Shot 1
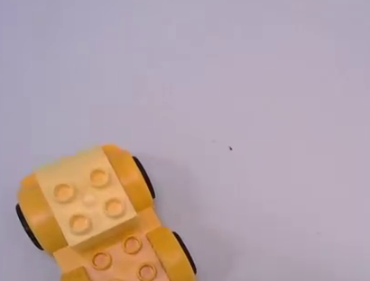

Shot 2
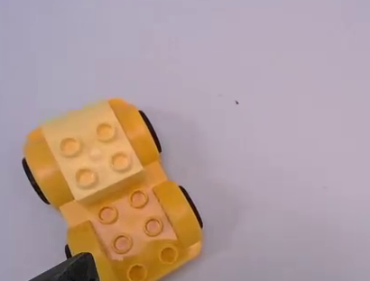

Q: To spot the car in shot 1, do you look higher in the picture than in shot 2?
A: no
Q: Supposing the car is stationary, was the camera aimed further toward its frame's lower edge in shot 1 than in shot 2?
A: no
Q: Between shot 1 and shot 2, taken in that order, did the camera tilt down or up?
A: down
